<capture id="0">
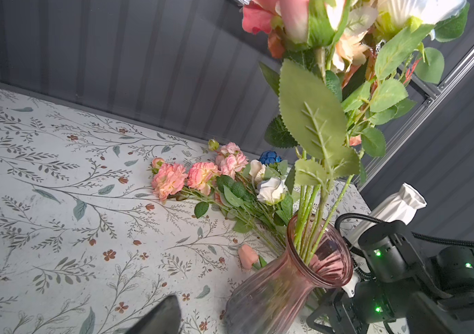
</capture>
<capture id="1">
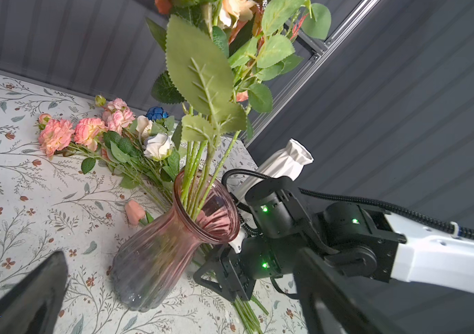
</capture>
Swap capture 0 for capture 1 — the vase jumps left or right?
left
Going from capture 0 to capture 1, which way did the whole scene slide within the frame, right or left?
left
